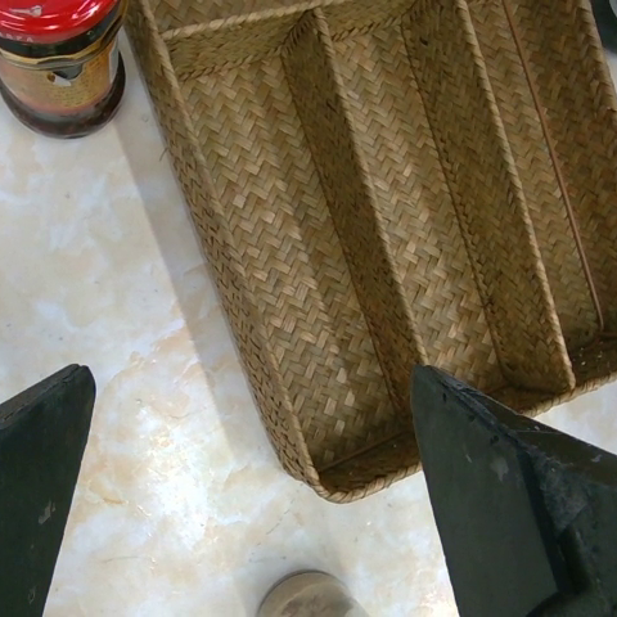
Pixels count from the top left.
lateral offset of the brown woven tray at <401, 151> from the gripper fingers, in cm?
Just about 9.8 cm right.
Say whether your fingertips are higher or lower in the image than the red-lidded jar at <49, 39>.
The fingertips are lower in the image.
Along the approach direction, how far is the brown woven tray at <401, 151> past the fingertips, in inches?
Close to 9.0 in.
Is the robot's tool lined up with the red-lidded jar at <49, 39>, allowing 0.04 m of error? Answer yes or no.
No
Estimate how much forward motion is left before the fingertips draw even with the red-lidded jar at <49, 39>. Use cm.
Roughly 11.2 cm ahead of the tips.
